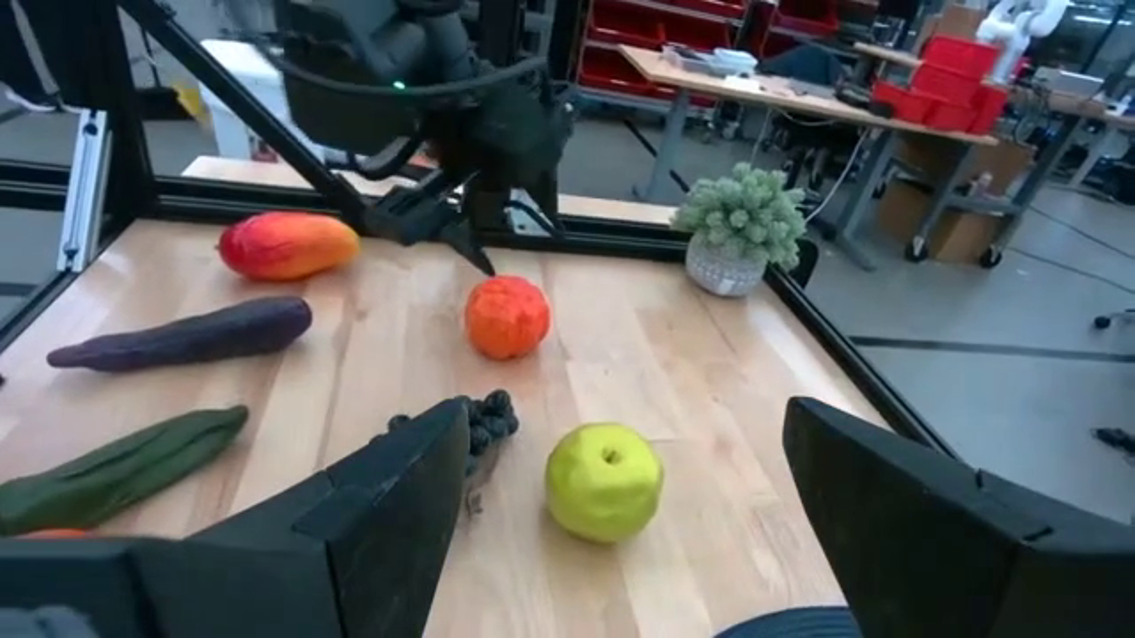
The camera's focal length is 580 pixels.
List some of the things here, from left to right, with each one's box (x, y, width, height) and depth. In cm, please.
wooden workbench: [0, 222, 881, 416], 53.4 cm
purple eggplant: [46, 296, 266, 76], 43.6 cm
orange pumpkin: [218, 211, 142, 71], 50.6 cm
orange pumpkin: [465, 275, 85, 85], 47.5 cm
green apple: [544, 424, 119, 120], 33.7 cm
wooden workbench: [619, 44, 378, 101], 247.1 cm
red plastic bin: [660, 14, 71, 37], 366.3 cm
potted green plant: [670, 163, 135, 133], 60.6 cm
red plastic bin: [871, 80, 62, 42], 252.1 cm
cardboard box: [876, 179, 124, 85], 311.2 cm
cardboard box: [896, 133, 140, 64], 295.3 cm
red plastic bin: [912, 62, 69, 43], 246.7 cm
red plastic bin: [922, 35, 78, 45], 243.6 cm
red plastic bin: [924, 99, 50, 32], 250.5 cm
red plastic bin: [968, 85, 41, 50], 251.0 cm

